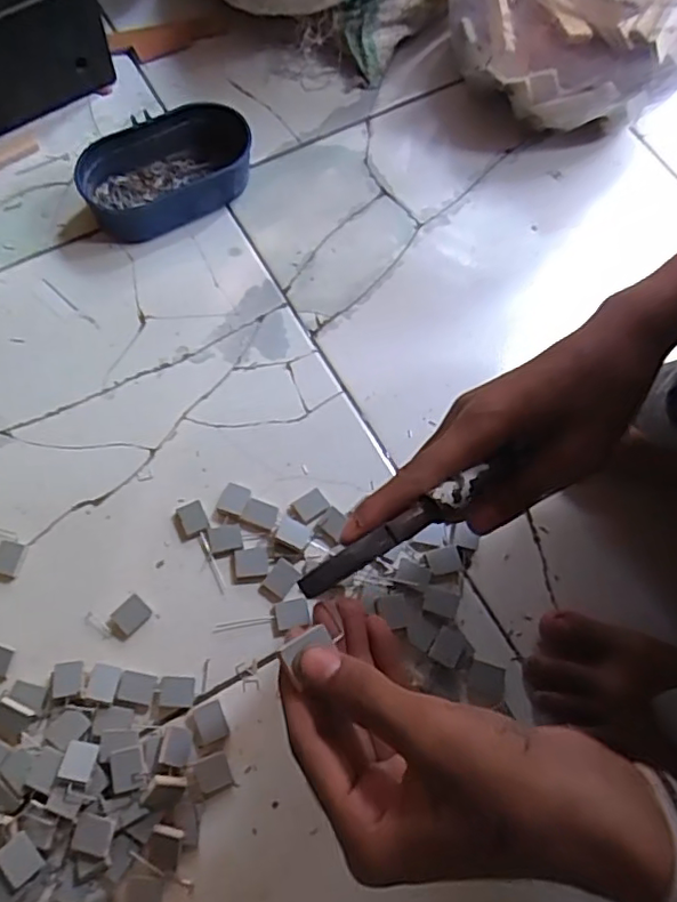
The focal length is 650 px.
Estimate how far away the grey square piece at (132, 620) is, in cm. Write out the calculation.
Edges: (112, 635), (145, 602)
Actual size ~ 3.3 cm
Apparent size = sqrt((145 - 112)**2 + (635 - 602)**2) = 47 px
Depth = focal length * actual size / apparent size = 650 * 3.3 / 47 = 45.6 cm
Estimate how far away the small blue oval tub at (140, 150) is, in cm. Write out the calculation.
Edges: (80, 196), (249, 129)
Actual size ~ 16.2 cm
Apparent size = sqrt((249 - 80)**2 + (196 - 129)**2) = 182 px
Depth = focal length * actual size / apparent size = 650 * 16.2 / 182 = 57.9 cm
